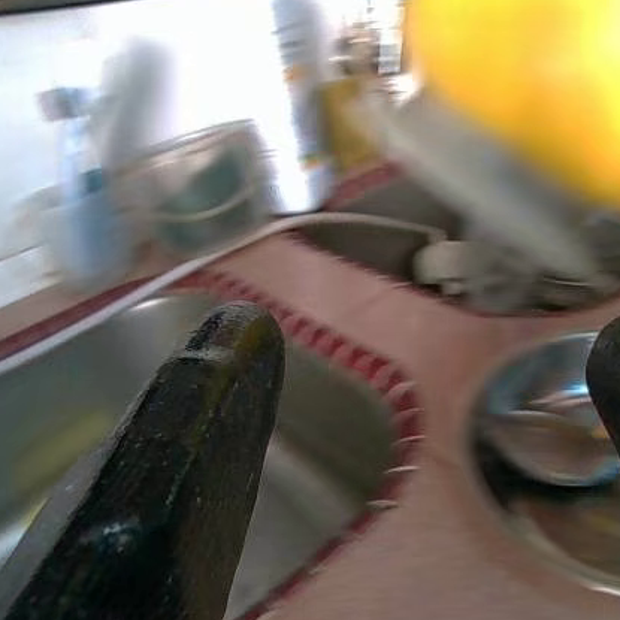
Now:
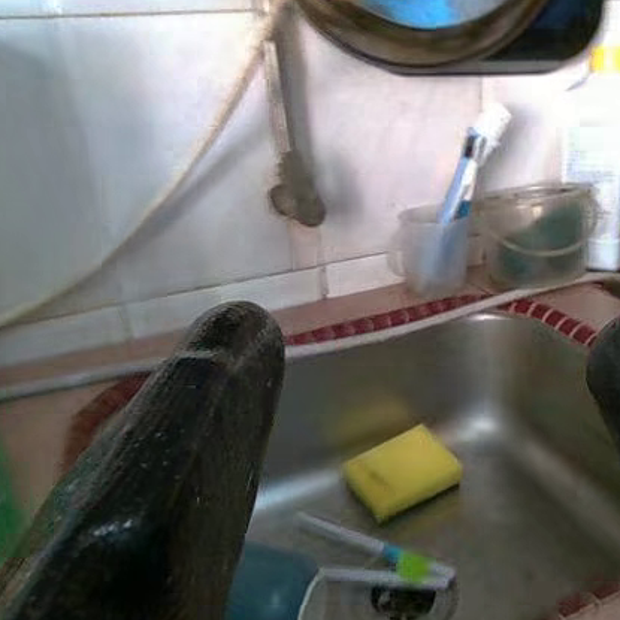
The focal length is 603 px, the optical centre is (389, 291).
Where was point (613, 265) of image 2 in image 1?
[307, 205]
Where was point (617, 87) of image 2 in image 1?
out of view
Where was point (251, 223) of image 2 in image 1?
out of view
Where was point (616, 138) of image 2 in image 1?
[263, 60]
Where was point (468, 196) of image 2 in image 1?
[93, 165]
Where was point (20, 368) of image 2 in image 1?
out of view
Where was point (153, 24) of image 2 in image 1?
out of view
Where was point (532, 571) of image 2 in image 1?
[249, 578]
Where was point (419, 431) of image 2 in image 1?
hidden
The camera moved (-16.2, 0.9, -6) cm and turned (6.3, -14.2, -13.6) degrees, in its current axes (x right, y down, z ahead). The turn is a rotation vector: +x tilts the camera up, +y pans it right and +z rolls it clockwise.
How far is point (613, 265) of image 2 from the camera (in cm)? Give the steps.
Same point in image 1: (307, 205)
Lens distortion: small
With the camera's turn undone = (307, 205) rotated by (-6.3, 14.2, 13.6) degrees = (471, 273)
Parallax in x = 471 - 613 = -142 px
Pixels from centre = 471 - 389 = 82 px
Depth = (focal length · move right - pixels from centre · move ahead) / parallax = (603 · (-16.2) - 82 · (-6)) / (-142) = (-9768.6 - (-492)) / (-142) = -9276.6 / (-142) = 65.3 cm
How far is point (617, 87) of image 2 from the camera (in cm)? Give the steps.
Same point in image 1: out of view, so can't triangulate
Depth by eye ≈ 59.0 cm
